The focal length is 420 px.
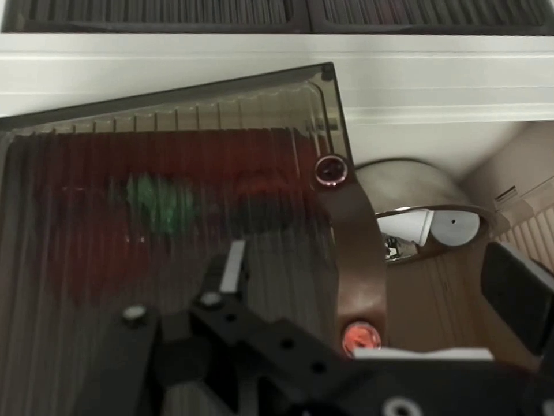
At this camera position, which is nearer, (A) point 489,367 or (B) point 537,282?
(A) point 489,367

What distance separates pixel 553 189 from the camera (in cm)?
34.1

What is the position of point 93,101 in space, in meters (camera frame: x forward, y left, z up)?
(0.244, 0.105, 0.060)

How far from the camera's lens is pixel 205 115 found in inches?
9.85

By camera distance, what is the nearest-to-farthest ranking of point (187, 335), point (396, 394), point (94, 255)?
point (396, 394)
point (187, 335)
point (94, 255)

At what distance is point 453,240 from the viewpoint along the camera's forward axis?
37.7 cm

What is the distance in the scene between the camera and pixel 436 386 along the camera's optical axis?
3.44 inches

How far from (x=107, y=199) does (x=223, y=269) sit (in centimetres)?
12.4

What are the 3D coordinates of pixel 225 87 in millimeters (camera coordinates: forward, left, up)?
(247, 30, 70)

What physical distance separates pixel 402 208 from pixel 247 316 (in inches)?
9.68

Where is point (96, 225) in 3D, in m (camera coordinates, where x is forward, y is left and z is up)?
(0.229, 0.097, -0.009)

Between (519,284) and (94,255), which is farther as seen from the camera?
(94,255)

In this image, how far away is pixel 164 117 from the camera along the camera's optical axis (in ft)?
0.82

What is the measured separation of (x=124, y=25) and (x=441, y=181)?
0.27 meters

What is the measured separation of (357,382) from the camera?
0.261ft

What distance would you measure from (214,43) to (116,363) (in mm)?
214

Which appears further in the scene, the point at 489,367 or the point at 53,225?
the point at 53,225

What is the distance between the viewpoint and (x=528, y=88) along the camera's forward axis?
26.9 cm

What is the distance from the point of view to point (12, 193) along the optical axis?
0.752ft

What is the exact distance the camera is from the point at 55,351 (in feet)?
0.67

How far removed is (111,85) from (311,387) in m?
0.22

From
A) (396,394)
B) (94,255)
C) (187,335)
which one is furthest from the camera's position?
(94,255)

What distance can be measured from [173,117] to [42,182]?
3.12 inches
